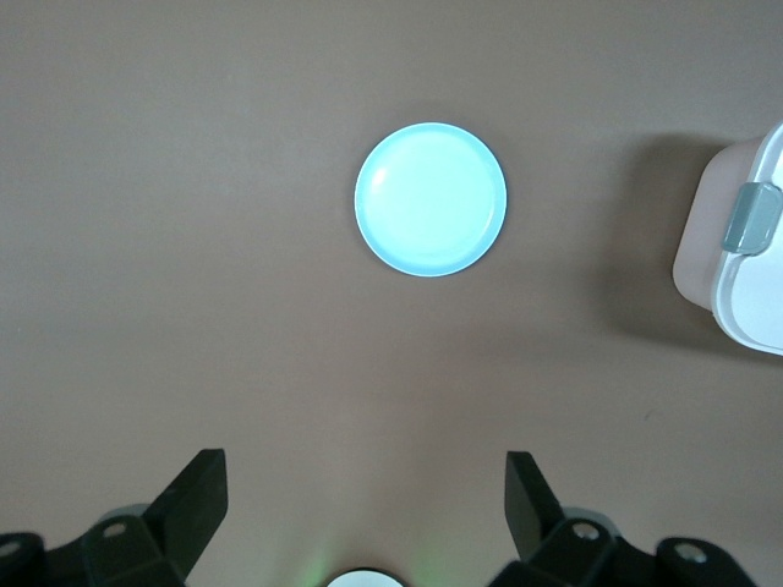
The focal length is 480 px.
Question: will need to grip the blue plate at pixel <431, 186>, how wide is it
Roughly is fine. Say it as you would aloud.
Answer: One hundred eighty-five millimetres.

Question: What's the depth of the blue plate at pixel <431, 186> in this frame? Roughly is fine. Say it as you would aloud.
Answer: Five hundred ninety millimetres.

